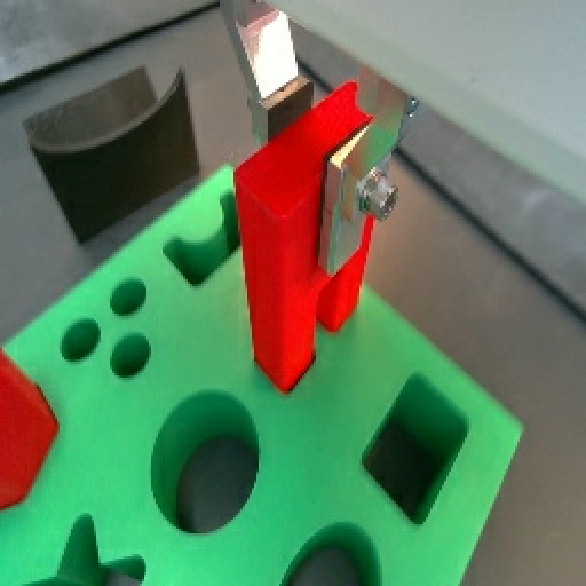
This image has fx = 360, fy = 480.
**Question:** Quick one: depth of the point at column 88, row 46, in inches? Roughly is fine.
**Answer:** Roughly 17 inches

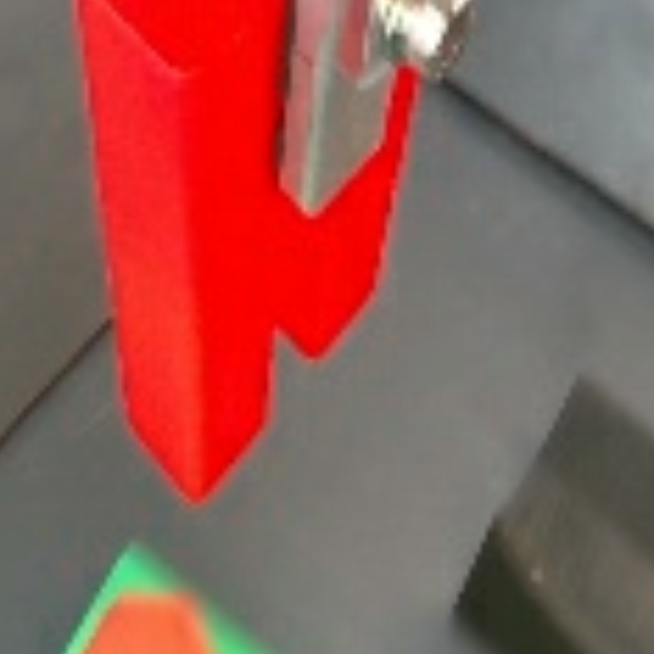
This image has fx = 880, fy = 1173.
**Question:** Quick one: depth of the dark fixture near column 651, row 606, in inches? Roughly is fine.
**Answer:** Roughly 17 inches

